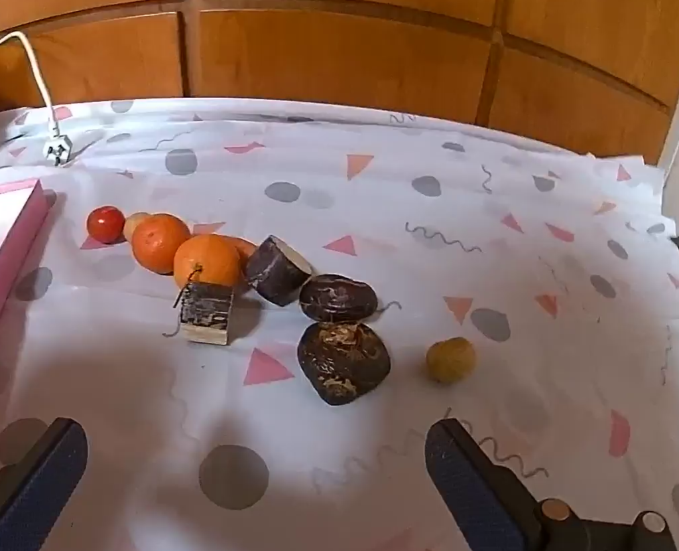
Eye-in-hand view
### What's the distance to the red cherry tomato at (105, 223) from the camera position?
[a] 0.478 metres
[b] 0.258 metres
[b]

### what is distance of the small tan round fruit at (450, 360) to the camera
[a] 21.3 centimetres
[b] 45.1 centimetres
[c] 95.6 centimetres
[a]

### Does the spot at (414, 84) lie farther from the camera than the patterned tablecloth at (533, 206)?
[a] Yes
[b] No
[a]

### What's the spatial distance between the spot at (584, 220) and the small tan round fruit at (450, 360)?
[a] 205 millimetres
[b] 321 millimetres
[b]

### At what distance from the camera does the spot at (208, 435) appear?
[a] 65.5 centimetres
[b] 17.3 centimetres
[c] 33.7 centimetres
[b]

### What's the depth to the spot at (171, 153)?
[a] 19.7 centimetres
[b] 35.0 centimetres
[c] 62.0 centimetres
[b]

